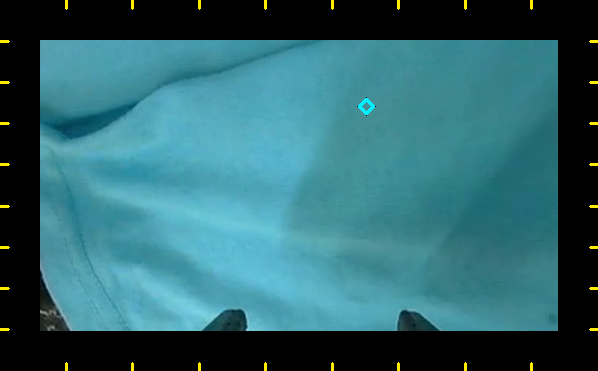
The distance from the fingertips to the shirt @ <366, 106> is 5.6 centimeters.
